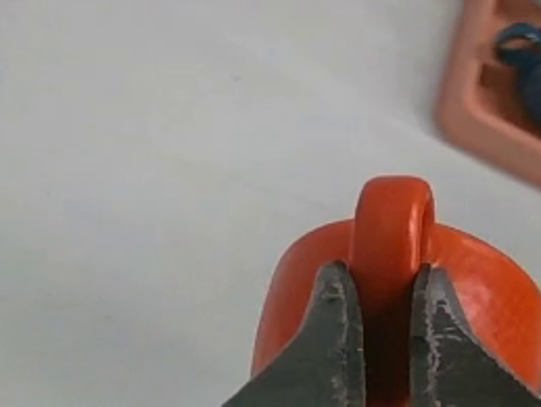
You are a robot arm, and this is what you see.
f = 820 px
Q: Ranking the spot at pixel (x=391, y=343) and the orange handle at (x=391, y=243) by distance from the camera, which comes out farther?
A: The more distant is the orange handle at (x=391, y=243).
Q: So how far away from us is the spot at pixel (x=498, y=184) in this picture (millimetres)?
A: About 555 mm.
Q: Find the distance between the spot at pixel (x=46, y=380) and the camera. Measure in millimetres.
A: Roughly 461 mm.
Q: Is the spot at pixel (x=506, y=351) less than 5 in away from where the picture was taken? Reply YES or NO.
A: NO
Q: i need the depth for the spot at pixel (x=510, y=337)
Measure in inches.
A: 6.3 in or so.
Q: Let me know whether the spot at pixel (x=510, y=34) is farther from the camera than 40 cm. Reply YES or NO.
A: YES
